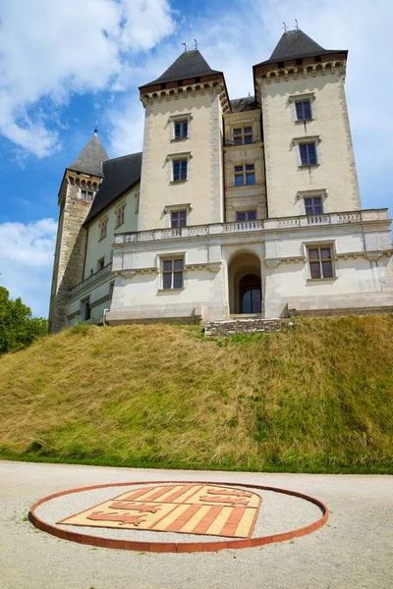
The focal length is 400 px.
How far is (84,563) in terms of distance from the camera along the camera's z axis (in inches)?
165

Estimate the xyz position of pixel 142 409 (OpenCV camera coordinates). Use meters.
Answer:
(-2.03, 4.38, 15.10)

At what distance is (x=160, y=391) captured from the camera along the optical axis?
16.2 m

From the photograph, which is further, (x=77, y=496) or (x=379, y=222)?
(x=379, y=222)

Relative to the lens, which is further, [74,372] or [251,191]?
[251,191]

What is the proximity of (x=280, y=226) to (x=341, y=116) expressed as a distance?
10.9 metres

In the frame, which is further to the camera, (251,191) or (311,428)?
(251,191)

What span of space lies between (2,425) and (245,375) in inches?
393

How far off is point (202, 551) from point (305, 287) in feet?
67.9

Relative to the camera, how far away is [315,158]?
94.4ft

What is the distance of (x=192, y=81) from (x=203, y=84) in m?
1.07

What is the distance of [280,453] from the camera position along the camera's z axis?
12.2 metres

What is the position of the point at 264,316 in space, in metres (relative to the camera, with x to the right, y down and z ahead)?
(4.08, 1.32, 23.80)

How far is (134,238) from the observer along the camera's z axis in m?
27.3

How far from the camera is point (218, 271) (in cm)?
2533

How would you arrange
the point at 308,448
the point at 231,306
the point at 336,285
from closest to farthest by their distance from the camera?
the point at 308,448
the point at 336,285
the point at 231,306

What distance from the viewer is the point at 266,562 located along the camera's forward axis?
4.21m

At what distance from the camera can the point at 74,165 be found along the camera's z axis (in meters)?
46.2

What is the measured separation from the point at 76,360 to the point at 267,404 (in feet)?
34.5

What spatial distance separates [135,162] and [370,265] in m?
28.7

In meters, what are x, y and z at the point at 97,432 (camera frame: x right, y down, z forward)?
(-3.53, 4.94, 14.23)

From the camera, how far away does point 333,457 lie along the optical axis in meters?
11.7

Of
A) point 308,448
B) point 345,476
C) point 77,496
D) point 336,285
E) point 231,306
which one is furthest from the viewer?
point 231,306
